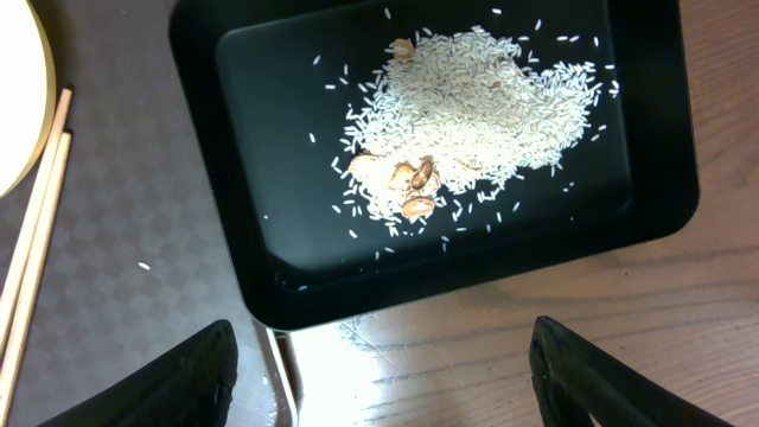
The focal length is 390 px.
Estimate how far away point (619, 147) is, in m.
0.259
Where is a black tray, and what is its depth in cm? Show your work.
Pixel: (246, 42)
Edge pixels: (207, 168), (689, 114)
Size in pixels = sqrt((689 - 207)**2 + (168 - 114)**2) = 485 px
Real size ~ 28.0 cm
Depth = focal length * real size / size in pixels = 390 * 28.0 / 485 = 22.5 cm
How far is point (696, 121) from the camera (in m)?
0.265
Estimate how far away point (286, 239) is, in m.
0.247
